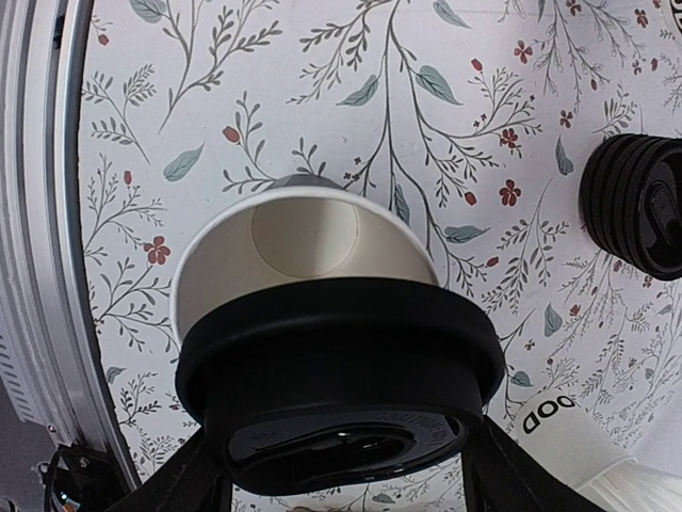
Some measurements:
Input: If I'm looking through this camera, how far away is the surface at (140,281), in centimetres? Tell me briefly.
Output: 21.3 cm or so.
Input: Would you say the surface at (465,237) is behind the surface at (461,58), depth-wise, from the camera's view?
Output: Yes
Input: What distance is the surface at (66,255) from the camera at, in centimetres? Tell me briefly.
Output: Estimated at 20.0 cm.
Input: Please compute the straight-line distance between the surface at (66,255) and the surface at (496,185). Answer in centimetres. Tell me briefly.
Output: Close to 29.1 cm.
Input: Report the depth value at the surface at (496,185). Answer in centimetres. Tell me briefly.
Output: 21.4 cm from the camera.
Input: Estimate depth: the surface at (610,493). Answer in centimetres. Tell me briefly.
Output: I'd estimate 18.1 cm.
Input: What's the as-the-crow-flies distance from the surface at (610,493) to the surface at (140,281), in centimetres? Tell me briefly.
Output: They're about 37.5 cm apart.
